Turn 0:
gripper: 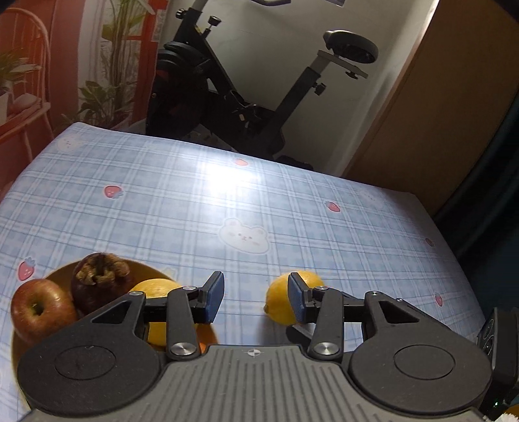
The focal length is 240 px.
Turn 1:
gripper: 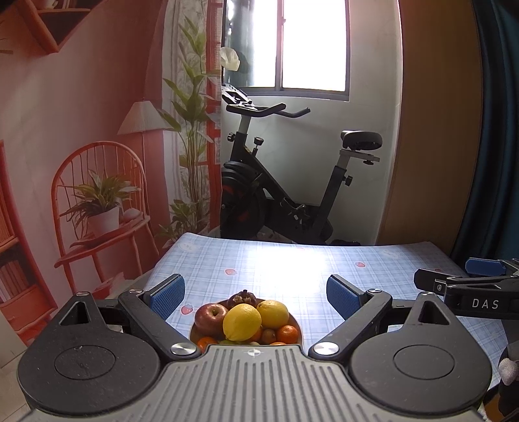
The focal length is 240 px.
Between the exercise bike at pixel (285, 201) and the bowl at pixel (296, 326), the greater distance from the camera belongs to the exercise bike.
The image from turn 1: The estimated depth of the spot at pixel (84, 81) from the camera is 49.2 centimeters.
